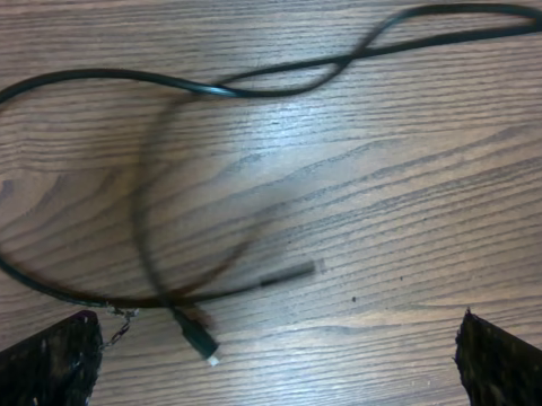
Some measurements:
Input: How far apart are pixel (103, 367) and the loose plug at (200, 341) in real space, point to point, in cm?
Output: about 6.6 cm
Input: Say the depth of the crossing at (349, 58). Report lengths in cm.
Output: about 22.9 cm
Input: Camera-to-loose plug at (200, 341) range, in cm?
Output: about 24.6 cm
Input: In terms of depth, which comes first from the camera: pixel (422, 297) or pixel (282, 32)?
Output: pixel (282, 32)
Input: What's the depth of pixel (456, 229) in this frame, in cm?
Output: about 25.5 cm
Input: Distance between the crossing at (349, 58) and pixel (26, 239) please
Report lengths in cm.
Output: about 22.8 cm
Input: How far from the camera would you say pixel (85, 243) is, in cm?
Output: about 23.1 cm
